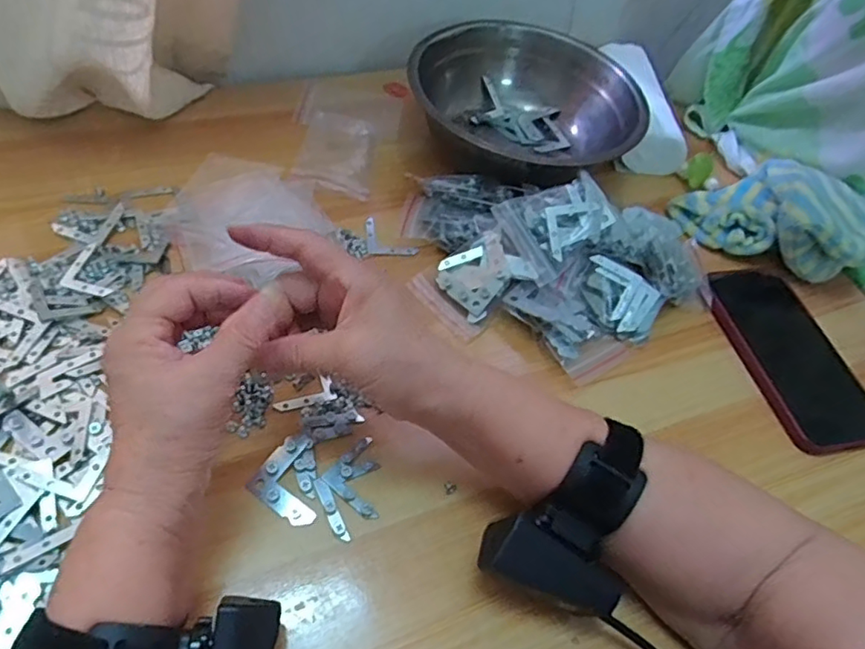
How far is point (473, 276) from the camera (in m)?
0.433
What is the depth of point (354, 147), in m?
0.529
